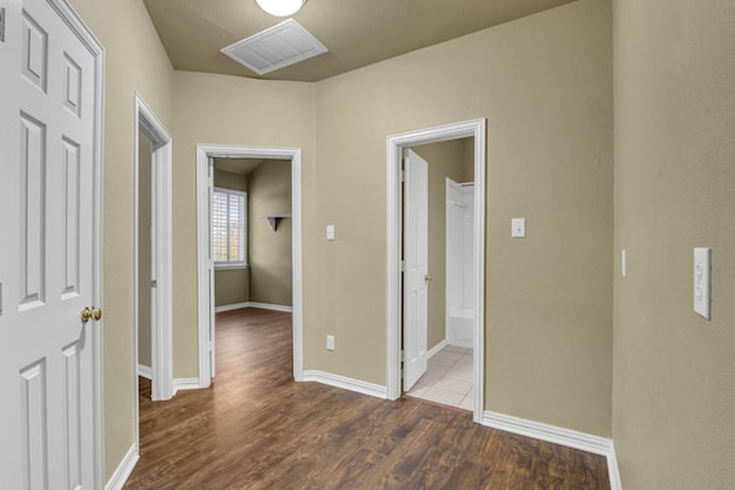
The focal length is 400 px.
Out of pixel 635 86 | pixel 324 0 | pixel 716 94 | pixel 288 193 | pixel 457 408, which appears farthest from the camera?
pixel 288 193

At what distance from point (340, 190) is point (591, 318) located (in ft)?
6.38

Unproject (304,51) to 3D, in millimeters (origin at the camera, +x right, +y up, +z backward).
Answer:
(-450, 1362, -2810)

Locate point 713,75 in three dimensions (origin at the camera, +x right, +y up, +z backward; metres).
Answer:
(0.58, 0.29, -0.72)

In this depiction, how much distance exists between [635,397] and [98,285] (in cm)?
215

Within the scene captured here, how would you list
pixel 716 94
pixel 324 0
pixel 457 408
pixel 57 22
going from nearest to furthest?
pixel 716 94, pixel 57 22, pixel 324 0, pixel 457 408

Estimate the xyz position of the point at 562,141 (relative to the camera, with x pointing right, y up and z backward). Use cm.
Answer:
(113, 61, -244)

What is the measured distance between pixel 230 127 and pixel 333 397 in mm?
2303

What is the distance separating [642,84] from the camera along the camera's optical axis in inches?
55.4

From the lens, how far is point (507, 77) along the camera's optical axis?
8.57 feet

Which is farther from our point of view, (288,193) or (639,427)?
(288,193)

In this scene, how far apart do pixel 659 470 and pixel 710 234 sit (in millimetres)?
688

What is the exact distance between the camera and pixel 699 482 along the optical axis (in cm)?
77

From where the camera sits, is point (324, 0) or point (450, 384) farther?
point (450, 384)

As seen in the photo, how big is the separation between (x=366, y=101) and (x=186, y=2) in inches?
54.8

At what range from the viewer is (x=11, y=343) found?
1082mm

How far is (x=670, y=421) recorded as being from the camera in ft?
3.20

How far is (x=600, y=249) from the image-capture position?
7.72ft

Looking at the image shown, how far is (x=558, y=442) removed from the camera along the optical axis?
2.45 m

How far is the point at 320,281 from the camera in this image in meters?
3.40

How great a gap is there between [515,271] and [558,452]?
105 cm

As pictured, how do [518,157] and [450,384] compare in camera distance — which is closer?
[518,157]

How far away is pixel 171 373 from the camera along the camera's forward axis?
296cm
